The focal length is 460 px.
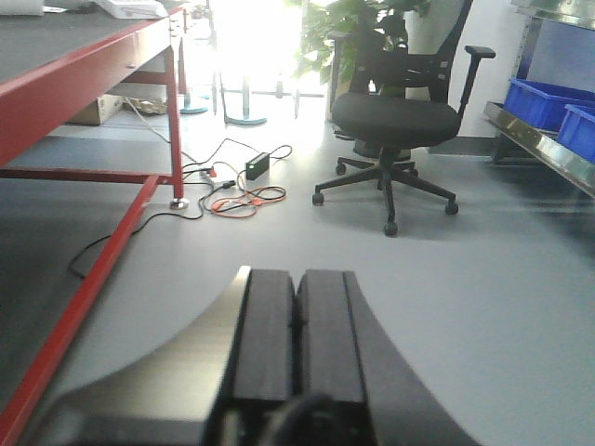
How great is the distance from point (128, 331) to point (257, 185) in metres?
1.02

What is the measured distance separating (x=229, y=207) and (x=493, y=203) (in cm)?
118.8

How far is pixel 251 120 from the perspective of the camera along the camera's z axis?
2935mm

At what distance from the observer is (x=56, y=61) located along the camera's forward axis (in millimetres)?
803

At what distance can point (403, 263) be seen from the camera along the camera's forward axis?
1.65 m

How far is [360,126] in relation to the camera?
66.98 inches

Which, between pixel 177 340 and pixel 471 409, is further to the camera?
pixel 471 409

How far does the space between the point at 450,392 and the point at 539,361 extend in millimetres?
302

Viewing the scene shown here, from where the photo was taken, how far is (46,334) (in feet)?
4.13

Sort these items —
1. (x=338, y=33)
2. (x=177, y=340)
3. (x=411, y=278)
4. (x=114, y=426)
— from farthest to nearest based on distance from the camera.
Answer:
(x=338, y=33) → (x=411, y=278) → (x=177, y=340) → (x=114, y=426)

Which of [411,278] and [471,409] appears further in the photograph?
[411,278]

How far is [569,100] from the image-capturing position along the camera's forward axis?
195.0 cm

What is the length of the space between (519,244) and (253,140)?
1.52 m

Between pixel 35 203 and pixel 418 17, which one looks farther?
pixel 418 17

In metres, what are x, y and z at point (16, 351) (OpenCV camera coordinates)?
(-0.697, 0.385, 1.199)

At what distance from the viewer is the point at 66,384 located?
113.1 cm

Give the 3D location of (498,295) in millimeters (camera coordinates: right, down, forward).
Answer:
(688, 303, 1521)

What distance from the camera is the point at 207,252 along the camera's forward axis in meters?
1.66

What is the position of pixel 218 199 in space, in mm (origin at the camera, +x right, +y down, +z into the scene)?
(-298, -13, 2008)

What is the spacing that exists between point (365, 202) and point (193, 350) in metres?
2.02

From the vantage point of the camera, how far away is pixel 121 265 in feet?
5.14

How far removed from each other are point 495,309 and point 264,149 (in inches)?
60.01

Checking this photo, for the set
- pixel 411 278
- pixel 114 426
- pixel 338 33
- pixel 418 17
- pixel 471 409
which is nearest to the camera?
pixel 114 426
